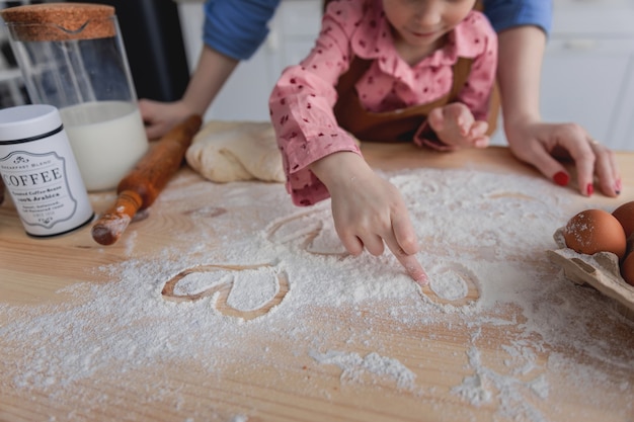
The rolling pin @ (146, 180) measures 4.7cm across.
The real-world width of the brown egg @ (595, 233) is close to 4.3cm.
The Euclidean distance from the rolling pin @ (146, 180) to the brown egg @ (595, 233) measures 51.7cm.
